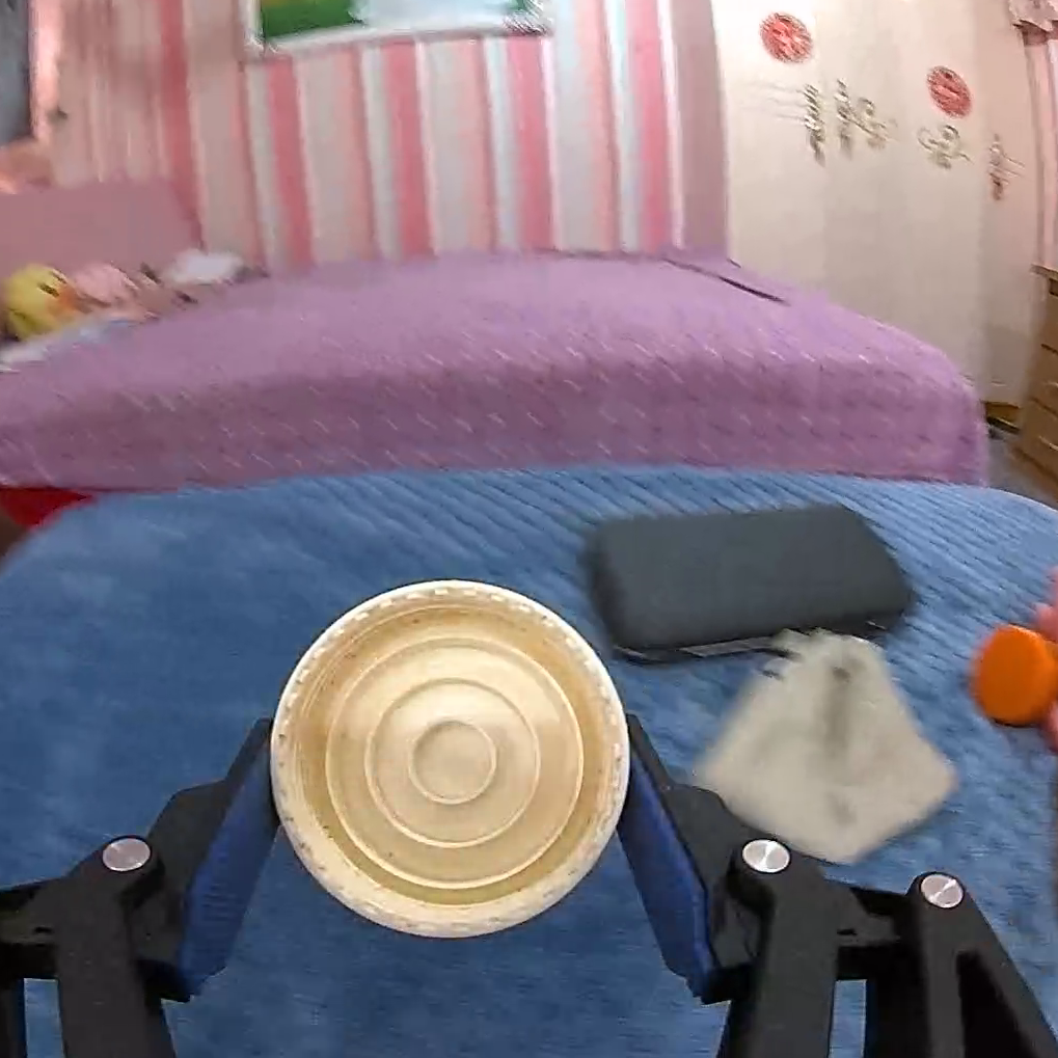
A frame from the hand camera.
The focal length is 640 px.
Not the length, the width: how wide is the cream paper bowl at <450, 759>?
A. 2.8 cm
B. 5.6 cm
B
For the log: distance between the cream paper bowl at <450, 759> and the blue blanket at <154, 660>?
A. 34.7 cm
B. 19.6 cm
B
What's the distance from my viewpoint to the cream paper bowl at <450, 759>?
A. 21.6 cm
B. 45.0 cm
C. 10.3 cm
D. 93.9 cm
C
